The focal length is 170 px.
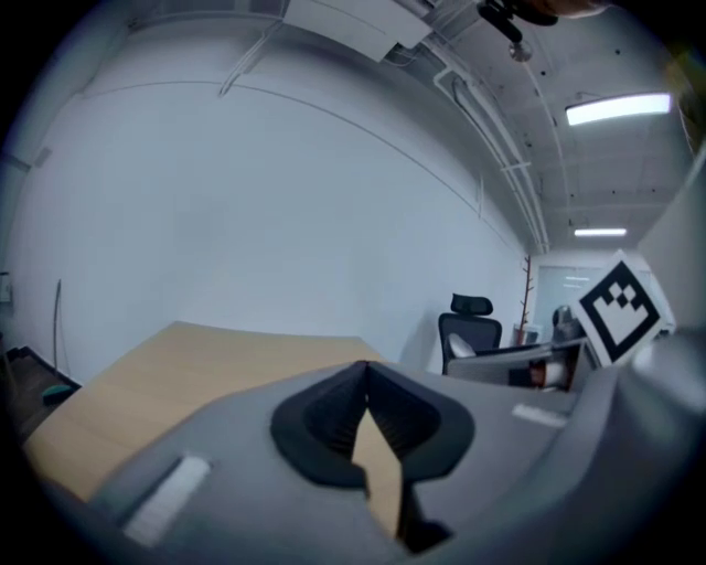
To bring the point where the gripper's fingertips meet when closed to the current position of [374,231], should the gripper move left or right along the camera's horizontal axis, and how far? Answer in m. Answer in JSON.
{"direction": "right", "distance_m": 0.096}

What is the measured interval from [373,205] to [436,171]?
2.740 ft

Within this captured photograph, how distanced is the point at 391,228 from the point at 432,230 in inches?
17.30

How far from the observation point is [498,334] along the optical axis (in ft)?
3.098

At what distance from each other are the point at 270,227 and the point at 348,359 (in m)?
0.680

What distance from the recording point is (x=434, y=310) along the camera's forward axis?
4.226 ft

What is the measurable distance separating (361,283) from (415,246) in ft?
1.651

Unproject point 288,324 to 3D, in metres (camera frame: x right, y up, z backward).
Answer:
(-0.336, -0.216, -0.769)

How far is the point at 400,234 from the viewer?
1067 millimetres

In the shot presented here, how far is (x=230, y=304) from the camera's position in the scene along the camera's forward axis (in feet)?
2.087

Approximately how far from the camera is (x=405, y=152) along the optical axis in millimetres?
1058

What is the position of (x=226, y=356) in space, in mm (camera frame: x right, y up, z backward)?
(-429, -251, -438)

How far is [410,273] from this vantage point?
1131mm

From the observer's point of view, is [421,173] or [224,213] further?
[421,173]

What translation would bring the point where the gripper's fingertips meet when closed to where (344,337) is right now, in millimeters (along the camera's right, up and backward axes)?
(-77, -263, -798)

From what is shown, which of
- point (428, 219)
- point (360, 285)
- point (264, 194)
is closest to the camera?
point (264, 194)

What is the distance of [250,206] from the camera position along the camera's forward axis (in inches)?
25.50

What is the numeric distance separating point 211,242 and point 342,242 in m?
0.632

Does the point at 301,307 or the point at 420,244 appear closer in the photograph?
the point at 301,307

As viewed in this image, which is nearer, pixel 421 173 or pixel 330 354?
pixel 330 354

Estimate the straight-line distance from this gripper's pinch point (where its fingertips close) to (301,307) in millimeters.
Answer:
746

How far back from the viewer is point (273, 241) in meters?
0.711

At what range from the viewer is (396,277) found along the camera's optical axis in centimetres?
106.9

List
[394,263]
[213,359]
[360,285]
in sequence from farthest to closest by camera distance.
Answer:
[394,263] > [360,285] > [213,359]

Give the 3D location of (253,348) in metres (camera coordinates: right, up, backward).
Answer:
(-0.395, -0.256, -0.549)

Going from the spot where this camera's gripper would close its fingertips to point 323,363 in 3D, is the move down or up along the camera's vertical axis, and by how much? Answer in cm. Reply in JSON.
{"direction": "down", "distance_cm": 25.8}

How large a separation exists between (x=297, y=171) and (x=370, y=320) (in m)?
0.921
